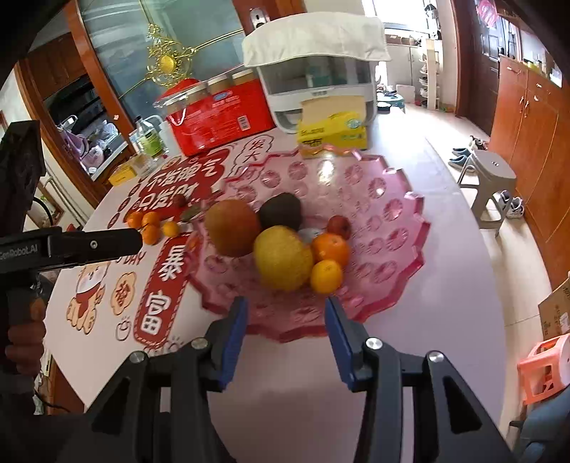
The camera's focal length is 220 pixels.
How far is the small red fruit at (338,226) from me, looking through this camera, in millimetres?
252 mm
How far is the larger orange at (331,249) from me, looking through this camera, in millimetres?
224 mm
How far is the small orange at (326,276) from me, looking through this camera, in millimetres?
199 mm
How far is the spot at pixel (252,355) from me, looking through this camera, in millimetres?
216 mm
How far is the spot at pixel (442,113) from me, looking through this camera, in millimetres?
1851 mm
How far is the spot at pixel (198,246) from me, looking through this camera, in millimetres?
245 mm
